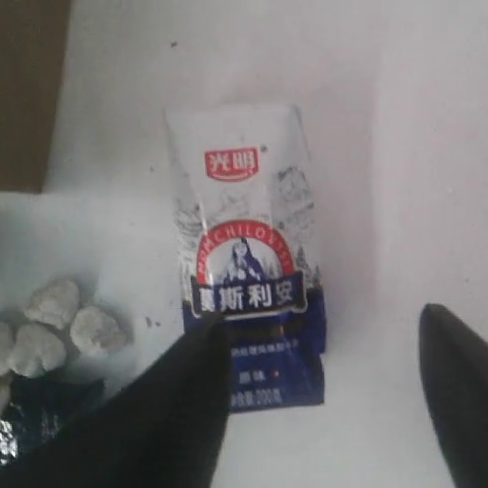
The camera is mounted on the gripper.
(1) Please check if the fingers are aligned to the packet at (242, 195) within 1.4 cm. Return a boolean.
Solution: False
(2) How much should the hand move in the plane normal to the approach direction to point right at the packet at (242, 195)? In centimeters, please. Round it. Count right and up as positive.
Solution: (-2, 2)
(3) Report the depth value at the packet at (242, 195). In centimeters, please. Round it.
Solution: 16
